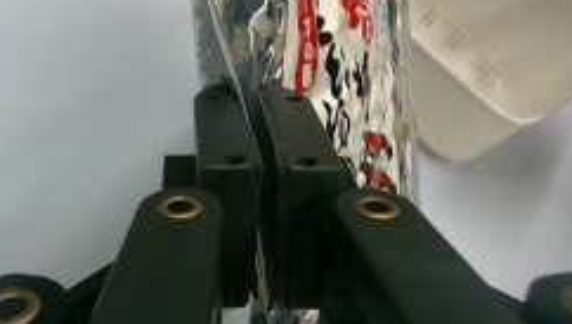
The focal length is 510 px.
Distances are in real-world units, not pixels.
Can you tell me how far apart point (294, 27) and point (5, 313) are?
100mm

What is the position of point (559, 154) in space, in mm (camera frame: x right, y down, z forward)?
(196, -5, 402)

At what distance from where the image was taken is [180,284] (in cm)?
6.2

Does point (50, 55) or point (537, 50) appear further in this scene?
point (537, 50)

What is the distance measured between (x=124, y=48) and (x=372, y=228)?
210mm

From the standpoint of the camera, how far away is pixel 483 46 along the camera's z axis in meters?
0.398

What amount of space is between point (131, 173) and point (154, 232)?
15.0 cm

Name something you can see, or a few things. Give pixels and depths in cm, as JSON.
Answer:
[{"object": "bag", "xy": [317, 3], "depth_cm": 14.0}]

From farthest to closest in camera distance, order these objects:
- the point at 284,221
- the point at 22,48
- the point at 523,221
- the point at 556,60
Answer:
the point at 556,60 → the point at 523,221 → the point at 22,48 → the point at 284,221

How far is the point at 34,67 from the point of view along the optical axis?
21.8 centimetres

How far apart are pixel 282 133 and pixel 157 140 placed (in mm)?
144

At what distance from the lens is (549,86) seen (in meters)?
0.343

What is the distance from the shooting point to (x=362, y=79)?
16.0 cm

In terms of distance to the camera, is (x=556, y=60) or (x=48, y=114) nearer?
(x=48, y=114)

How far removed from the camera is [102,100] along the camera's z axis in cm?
22.7

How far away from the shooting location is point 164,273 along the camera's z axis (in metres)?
0.064

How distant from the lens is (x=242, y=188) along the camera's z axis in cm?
8.6

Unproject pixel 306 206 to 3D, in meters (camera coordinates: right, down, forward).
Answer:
(0.003, 0.007, 0.087)
